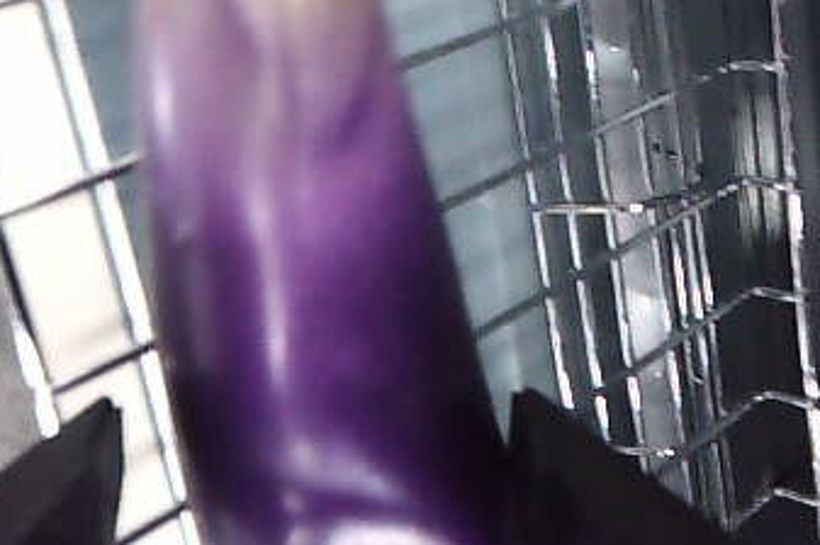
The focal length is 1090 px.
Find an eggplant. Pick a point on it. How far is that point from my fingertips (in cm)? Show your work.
Where the fingertips would meet: pixel (322, 430), depth ≈ 12.3 cm
Eggplant: pixel (319, 317), depth ≈ 11.3 cm
Forward = object depth − fingertip depth = 11.3 − 12.3 = -1.0 cm
Right of the fingertips ≈ 0.0 cm
Down from the fingertips ≈ -1.4 cm
Straight-line distance = √(forward² + right² + down²) = √((-1.0)² + 0.0² + (-1.4)²) = 1.7 cm
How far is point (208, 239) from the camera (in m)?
0.116
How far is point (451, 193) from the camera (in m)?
0.272
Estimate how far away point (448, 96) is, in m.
0.269
